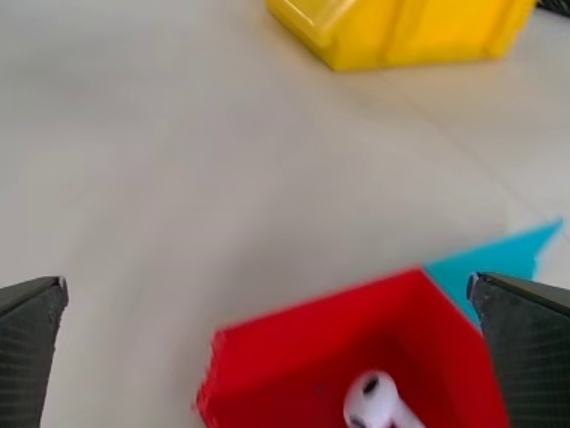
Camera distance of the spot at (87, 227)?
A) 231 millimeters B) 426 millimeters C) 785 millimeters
A) 231 millimeters
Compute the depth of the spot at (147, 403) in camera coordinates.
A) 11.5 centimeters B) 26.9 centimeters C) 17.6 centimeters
C) 17.6 centimeters
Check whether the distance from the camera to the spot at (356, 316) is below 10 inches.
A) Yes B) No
A) Yes
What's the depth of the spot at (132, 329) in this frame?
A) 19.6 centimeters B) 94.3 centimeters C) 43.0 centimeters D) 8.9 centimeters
A) 19.6 centimeters
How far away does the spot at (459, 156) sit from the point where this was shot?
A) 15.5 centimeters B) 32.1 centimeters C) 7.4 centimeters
B) 32.1 centimeters
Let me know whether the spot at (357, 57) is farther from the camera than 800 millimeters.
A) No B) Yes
A) No
